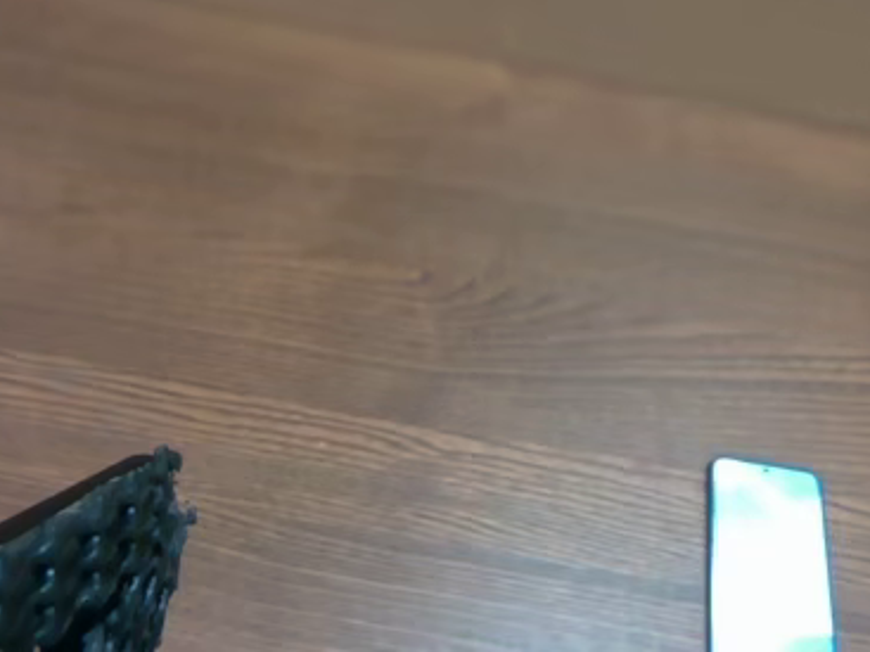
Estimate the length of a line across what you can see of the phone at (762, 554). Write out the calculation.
Actual size: about 7.5 cm
Endpoints: (709, 554), (826, 554)
Apparent size = 826 - 709 = 117 px
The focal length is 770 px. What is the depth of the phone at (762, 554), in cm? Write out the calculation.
Depth = focal length * actual size / apparent size = 770 * 7.5 / 117 = 49.4 cm
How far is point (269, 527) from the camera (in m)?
0.456
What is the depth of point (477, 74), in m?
0.726
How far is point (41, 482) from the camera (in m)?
0.453
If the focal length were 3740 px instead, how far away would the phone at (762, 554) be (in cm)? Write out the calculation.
Depth = focal length * actual size / apparent size = 3740 * 7.5 / 117 = 239.7 cm
